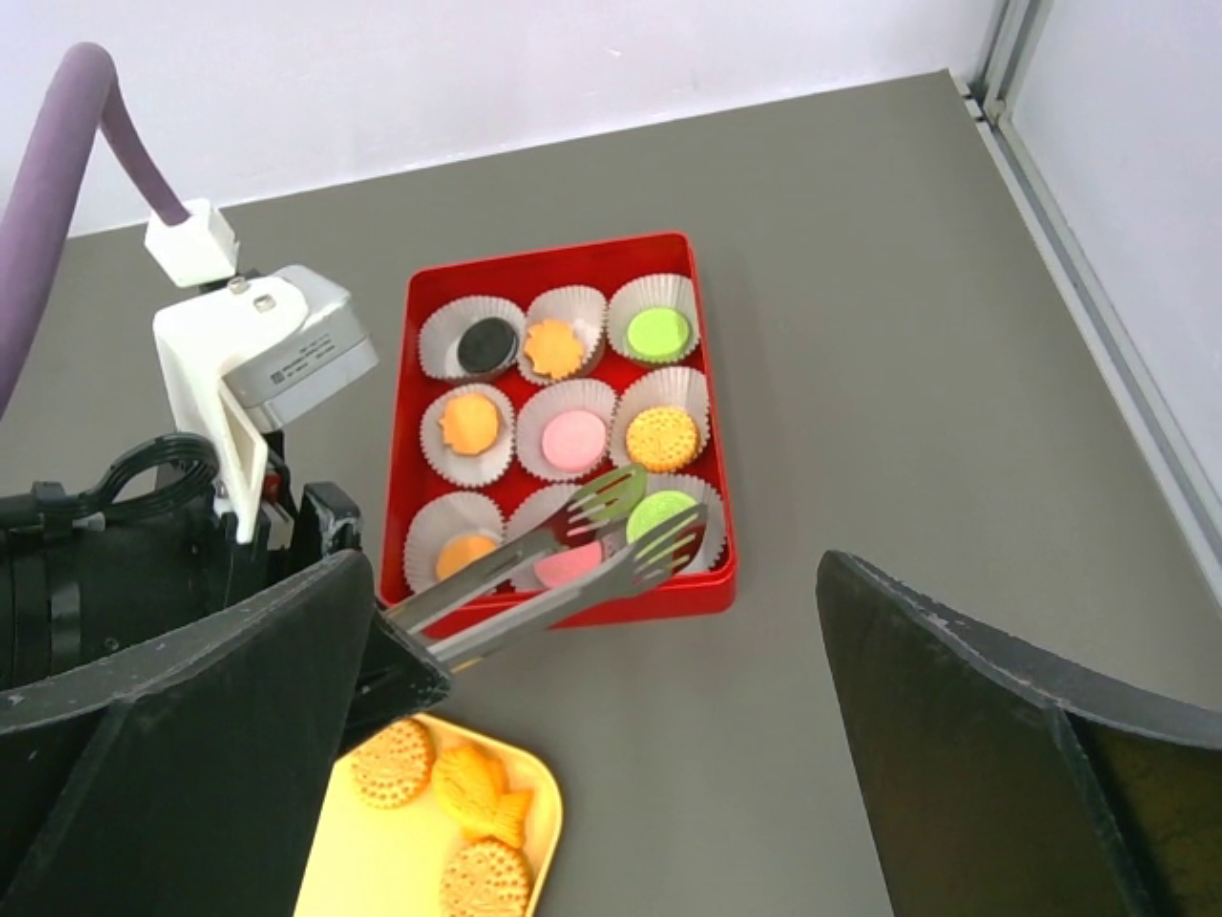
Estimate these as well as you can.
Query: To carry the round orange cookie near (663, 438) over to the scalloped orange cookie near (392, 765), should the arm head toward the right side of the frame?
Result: No.
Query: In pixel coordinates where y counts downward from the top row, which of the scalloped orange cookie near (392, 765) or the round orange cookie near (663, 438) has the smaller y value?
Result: The round orange cookie.
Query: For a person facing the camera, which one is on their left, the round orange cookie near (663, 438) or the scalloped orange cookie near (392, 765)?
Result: The round orange cookie.
